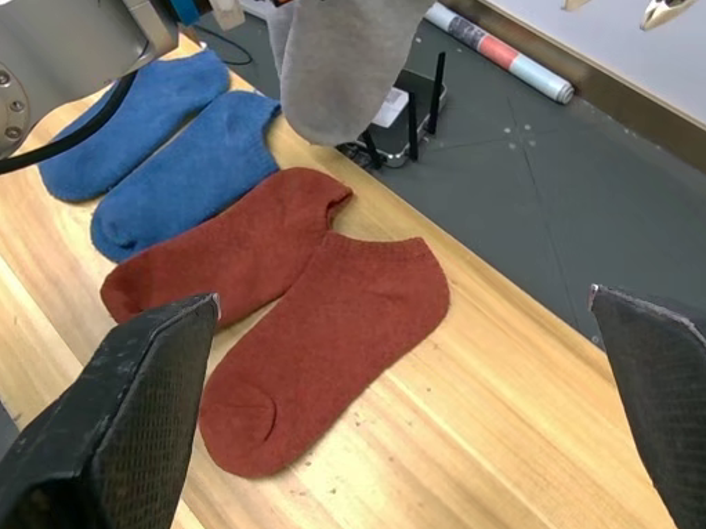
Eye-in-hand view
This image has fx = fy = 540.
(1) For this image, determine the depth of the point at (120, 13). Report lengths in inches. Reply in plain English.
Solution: Relative to the camera, the point at (120, 13) sits at a depth of 8.1 inches.
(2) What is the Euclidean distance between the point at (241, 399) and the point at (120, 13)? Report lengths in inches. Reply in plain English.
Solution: The 3D distance between the point at (241, 399) and the point at (120, 13) comes to 8.8 inches.
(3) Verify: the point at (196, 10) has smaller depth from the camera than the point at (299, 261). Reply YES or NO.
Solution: YES
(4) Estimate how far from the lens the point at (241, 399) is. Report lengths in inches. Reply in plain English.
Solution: The distance between the camera and the point at (241, 399) comes out to 13.2 inches.
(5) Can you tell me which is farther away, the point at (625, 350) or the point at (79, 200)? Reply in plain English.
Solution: Of the point at (625, 350) and the point at (79, 200), the one farther from the camera is the point at (79, 200).
